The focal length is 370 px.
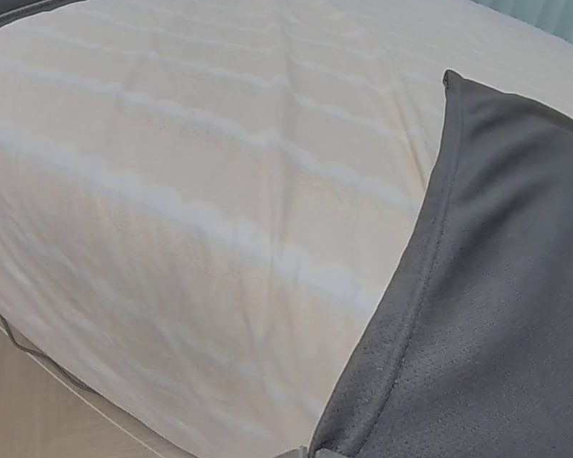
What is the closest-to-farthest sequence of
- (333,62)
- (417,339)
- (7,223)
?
(417,339) → (7,223) → (333,62)

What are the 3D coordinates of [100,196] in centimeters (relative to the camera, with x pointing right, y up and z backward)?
(-11.1, 2.1, -21.1)

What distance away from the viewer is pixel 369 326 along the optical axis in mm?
154

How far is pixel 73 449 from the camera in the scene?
1.462 feet

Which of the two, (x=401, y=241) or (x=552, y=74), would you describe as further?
(x=552, y=74)

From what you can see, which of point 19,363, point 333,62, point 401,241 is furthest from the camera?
point 19,363

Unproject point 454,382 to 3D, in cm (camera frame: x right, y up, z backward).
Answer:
(7.2, -6.5, -14.2)

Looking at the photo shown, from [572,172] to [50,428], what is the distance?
0.718 metres

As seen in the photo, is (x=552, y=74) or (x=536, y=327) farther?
(x=552, y=74)

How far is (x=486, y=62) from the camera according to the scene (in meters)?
0.484

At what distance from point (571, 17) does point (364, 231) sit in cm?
169.8

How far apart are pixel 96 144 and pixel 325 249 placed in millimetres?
165

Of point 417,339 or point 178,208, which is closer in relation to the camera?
point 417,339

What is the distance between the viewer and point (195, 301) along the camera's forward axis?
0.196m

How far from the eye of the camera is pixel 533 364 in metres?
0.147

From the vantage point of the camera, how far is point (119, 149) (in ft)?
0.751

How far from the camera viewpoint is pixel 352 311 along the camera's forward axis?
168 millimetres

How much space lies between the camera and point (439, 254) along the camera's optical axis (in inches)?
7.17

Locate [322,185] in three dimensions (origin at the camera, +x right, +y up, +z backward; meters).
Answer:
(0.021, 0.026, -0.218)

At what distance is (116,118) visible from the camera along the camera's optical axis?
9.89 inches

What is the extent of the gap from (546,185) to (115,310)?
31.9cm

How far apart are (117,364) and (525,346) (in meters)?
0.299

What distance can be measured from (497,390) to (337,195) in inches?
5.22
